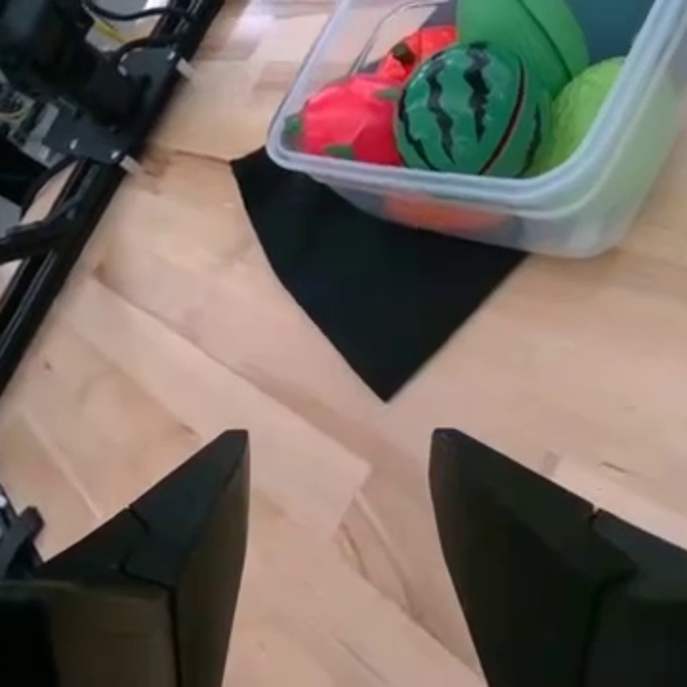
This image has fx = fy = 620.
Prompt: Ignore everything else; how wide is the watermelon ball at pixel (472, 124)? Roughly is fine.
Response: Approx. 6 cm.

